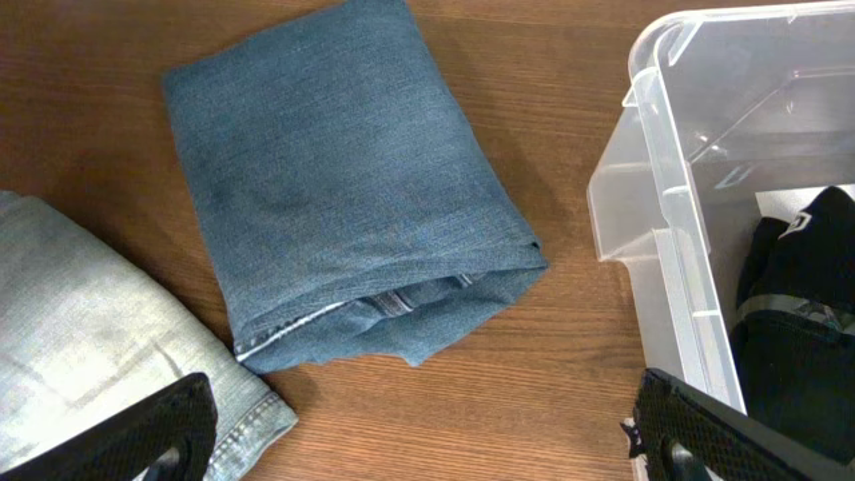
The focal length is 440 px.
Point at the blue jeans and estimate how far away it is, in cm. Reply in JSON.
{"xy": [372, 242], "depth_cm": 25.4}
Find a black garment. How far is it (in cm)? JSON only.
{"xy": [794, 349], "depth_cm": 25.3}
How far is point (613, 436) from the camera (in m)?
0.27
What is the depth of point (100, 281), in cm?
28.1
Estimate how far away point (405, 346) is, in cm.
27.2
